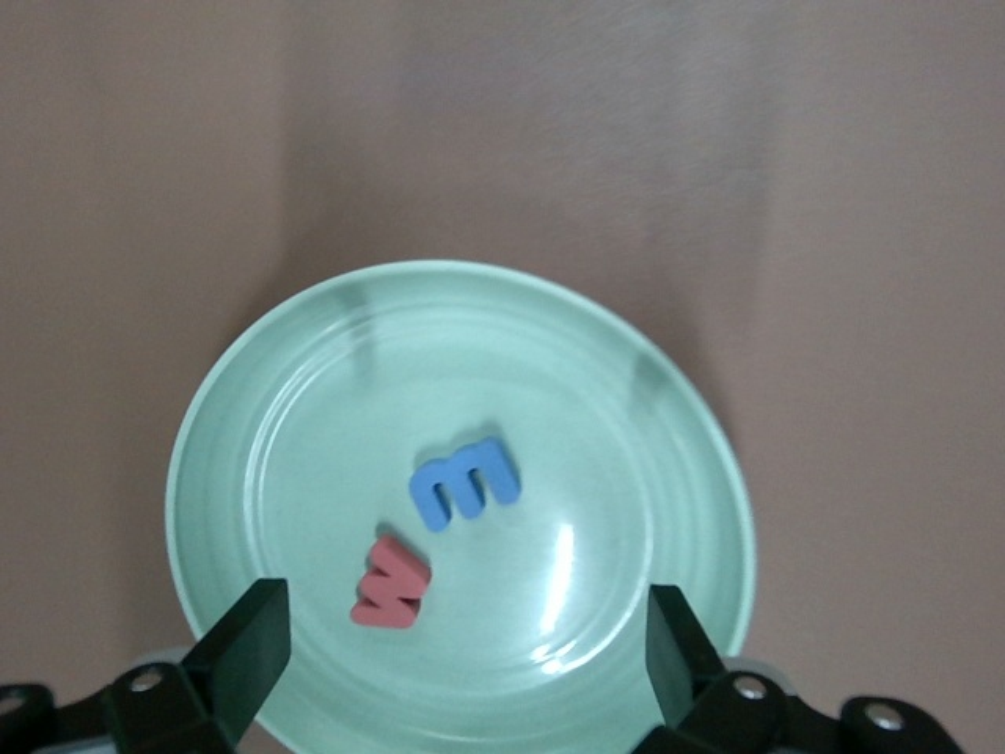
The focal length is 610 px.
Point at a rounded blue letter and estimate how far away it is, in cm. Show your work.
Location: (465, 484)
Opposite edges: (416, 504), (512, 464)
Size in the image = √((512 - 416)² + (504 - 464)²) = 104 px
Physical size ≈ 3.8 cm
Distance from the camera = focal length × physical size / size in the image = 610 × 3.8 / 104 = 22.3 cm
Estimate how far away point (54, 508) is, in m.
0.252
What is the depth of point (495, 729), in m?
0.235
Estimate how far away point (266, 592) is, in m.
0.140
